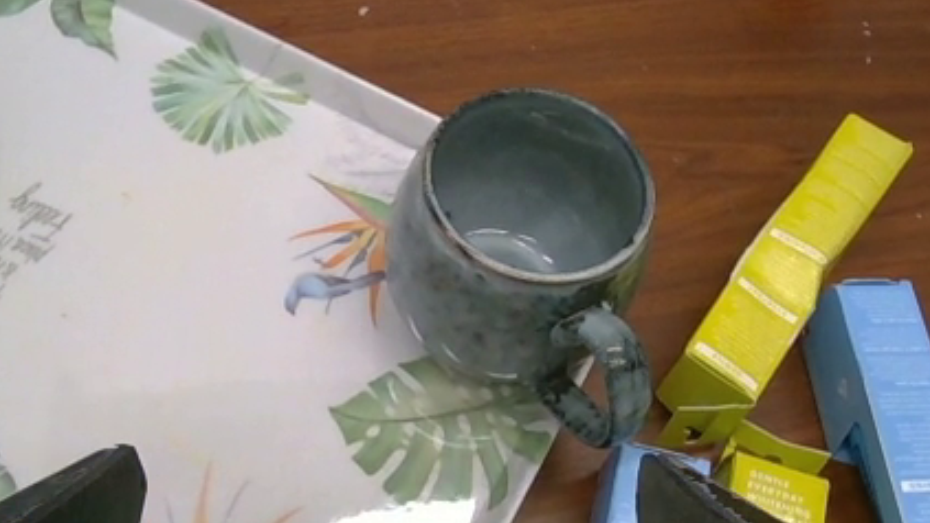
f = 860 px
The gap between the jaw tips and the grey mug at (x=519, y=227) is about 23 cm.
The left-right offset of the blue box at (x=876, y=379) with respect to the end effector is 18 cm right.
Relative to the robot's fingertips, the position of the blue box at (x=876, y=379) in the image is higher.
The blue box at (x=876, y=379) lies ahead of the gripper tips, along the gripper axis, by 12 cm.
